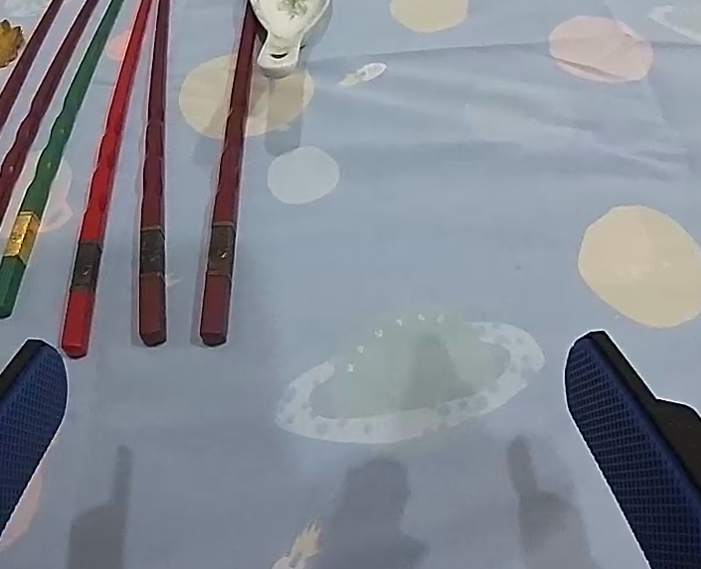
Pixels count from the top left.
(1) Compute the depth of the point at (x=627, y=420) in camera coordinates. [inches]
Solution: 3.6
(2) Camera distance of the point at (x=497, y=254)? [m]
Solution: 0.190
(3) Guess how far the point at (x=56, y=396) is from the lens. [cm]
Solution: 10.7
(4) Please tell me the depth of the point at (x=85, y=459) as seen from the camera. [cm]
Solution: 15.9
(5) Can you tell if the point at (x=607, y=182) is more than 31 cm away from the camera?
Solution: no
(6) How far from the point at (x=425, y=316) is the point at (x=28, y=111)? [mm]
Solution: 182
